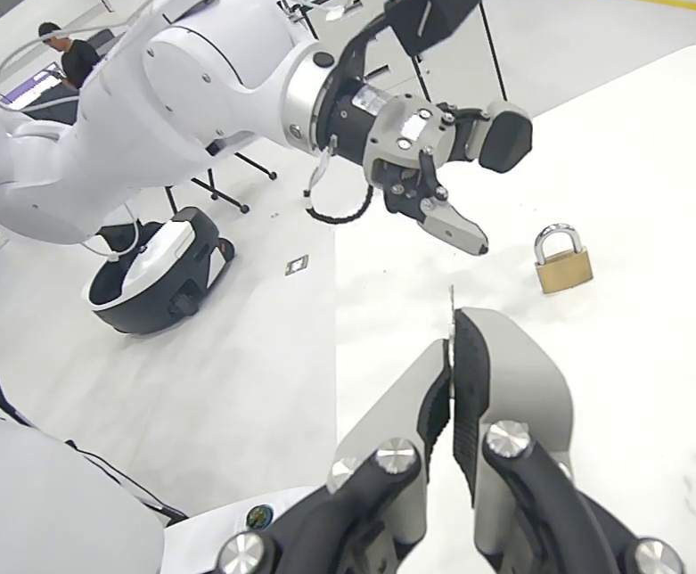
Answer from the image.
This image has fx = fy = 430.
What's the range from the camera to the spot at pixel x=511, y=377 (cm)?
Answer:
~8.9 cm
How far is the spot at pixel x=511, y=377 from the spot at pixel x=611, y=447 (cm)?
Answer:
~20.3 cm
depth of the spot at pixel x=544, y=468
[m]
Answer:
~0.071 m
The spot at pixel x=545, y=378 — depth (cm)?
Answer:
~8.8 cm
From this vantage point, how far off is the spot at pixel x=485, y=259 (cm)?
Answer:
~43.3 cm
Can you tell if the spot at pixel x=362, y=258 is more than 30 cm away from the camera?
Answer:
yes
